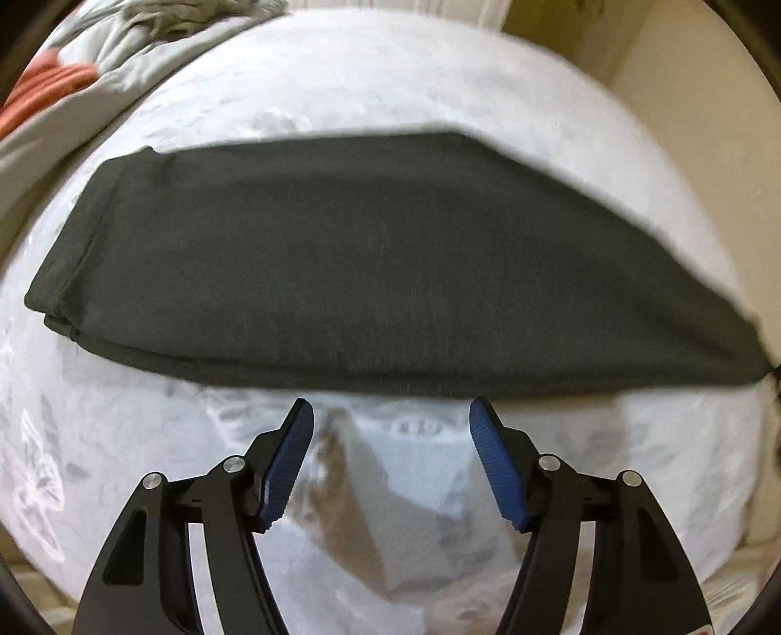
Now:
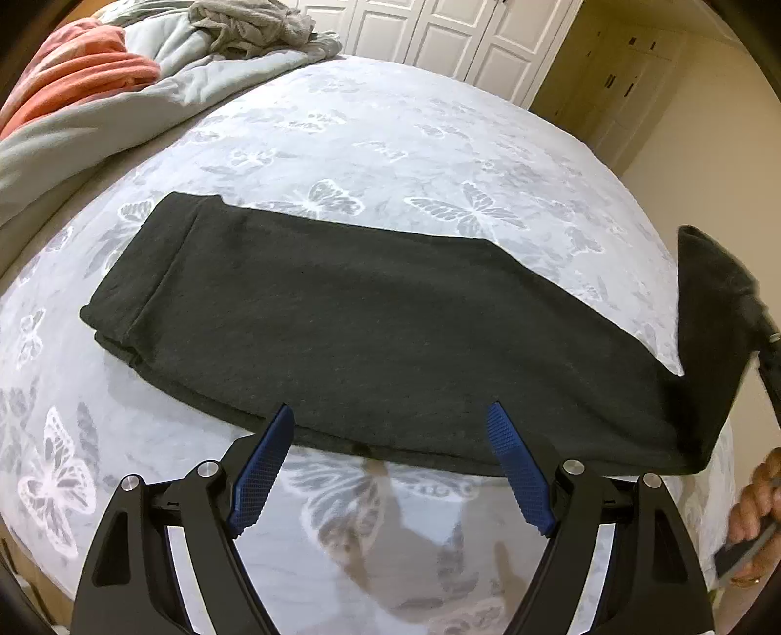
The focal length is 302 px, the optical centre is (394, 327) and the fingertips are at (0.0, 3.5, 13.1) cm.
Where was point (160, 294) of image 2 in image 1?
[90, 256]
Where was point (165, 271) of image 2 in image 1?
[95, 232]
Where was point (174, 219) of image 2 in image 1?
[105, 182]
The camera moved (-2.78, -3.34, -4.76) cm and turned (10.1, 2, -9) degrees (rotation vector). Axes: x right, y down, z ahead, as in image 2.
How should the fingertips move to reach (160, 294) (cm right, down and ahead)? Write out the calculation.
Same point in image 1: (90, 256)
Lens distortion: too large to triangulate
Depth: about 16.5 cm
Right of the camera: about -16.5 cm
Down from the camera: about -2.3 cm
Offset = (right, down, depth) - fingertips = (-16.5, -2.3, 16.5) - (0.0, 3.5, 13.1) = (-16.5, -5.8, 3.4) cm
Between the fingers? no
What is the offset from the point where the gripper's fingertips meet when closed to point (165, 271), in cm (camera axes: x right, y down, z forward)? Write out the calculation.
Same point in image 1: (95, 232)
Lens distortion: too large to triangulate
Depth: about 17.3 cm
Right of the camera: about -16.9 cm
Down from the camera: about -4.1 cm
Offset = (right, down, depth) - fingertips = (-16.9, -4.1, 17.3) - (0.0, 3.5, 13.1) = (-16.9, -7.6, 4.2) cm
Between the fingers? no
